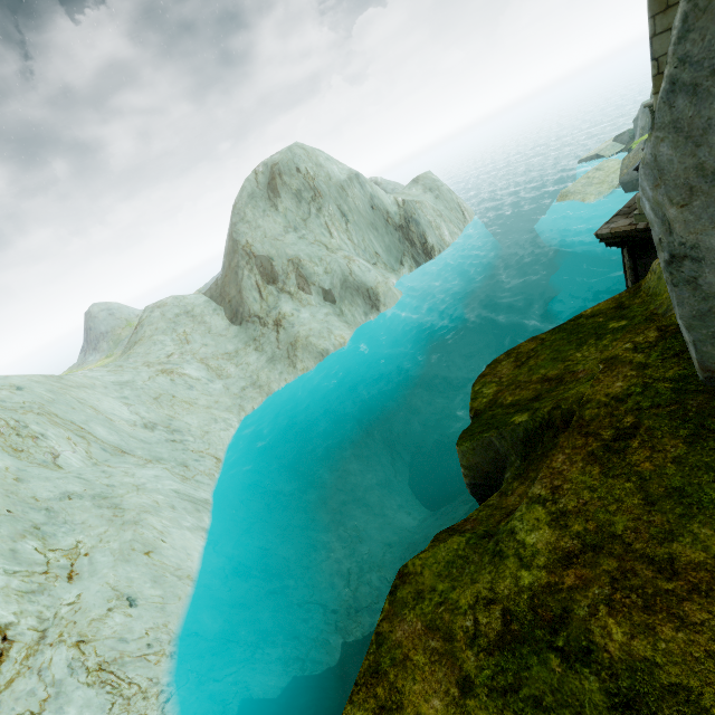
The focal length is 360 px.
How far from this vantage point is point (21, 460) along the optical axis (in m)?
12.8

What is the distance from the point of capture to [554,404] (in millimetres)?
4371

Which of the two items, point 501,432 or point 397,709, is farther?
point 501,432

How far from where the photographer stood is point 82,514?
40.4ft

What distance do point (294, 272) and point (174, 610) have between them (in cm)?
2122

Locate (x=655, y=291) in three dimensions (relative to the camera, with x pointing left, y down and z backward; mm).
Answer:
(-4961, -1108, -5957)

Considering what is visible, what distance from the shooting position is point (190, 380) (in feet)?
73.7

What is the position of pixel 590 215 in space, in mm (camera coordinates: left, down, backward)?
(-17002, -10397, -26094)

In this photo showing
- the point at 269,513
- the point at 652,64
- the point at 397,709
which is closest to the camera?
the point at 397,709

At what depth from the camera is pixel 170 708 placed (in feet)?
30.6

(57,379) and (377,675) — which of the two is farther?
(57,379)

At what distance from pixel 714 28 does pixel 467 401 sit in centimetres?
2469

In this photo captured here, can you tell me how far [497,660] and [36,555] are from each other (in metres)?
14.4

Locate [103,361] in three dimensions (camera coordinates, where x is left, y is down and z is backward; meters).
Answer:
(30.59, 0.47, -43.03)

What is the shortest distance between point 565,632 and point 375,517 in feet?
58.4

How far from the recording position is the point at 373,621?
13.9 meters

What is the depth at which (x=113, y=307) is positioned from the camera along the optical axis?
159ft

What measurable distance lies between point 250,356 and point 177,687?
17816 mm

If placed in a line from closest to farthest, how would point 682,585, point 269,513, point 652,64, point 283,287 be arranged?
point 682,585
point 652,64
point 269,513
point 283,287

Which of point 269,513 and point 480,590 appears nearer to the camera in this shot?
point 480,590

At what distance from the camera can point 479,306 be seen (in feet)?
108

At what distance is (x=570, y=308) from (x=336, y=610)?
71.2ft

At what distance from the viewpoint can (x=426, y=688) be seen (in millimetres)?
2441
